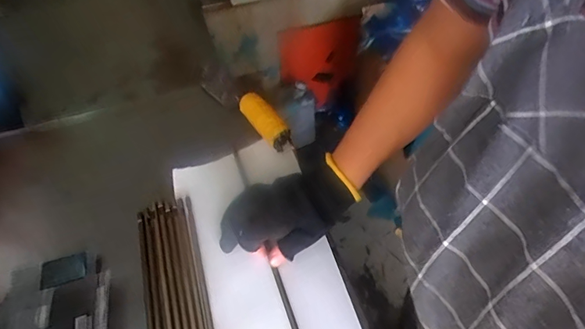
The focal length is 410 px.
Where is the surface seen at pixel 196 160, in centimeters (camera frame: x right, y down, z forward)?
(-18.1, -0.7, 77.9)

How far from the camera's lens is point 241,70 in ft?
4.438

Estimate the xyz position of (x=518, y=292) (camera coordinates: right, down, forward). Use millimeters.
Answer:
(101, 57, 185)

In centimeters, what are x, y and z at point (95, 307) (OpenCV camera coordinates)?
(-20.5, 14.9, 43.1)

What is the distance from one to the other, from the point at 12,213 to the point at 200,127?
34.5 centimetres

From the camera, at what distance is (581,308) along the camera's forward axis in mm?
163

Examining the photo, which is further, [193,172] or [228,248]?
[193,172]

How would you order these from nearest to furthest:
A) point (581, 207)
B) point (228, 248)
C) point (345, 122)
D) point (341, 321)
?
point (581, 207)
point (341, 321)
point (228, 248)
point (345, 122)

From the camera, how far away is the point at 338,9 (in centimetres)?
130.0

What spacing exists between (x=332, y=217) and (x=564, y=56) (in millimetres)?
332

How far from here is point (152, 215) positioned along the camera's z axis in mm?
519

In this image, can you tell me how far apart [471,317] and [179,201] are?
0.397 metres

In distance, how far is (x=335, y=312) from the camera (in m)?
0.439

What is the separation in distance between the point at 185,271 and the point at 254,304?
0.092m

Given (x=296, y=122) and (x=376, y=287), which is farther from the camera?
(x=296, y=122)

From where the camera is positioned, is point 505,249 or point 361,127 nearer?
point 505,249

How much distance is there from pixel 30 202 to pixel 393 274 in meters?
0.987

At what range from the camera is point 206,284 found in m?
0.481

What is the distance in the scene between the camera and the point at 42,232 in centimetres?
74.6

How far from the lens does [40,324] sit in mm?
425

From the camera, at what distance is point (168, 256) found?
49.5 centimetres

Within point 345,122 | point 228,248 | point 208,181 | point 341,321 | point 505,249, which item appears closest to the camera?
point 505,249

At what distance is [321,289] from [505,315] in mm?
281
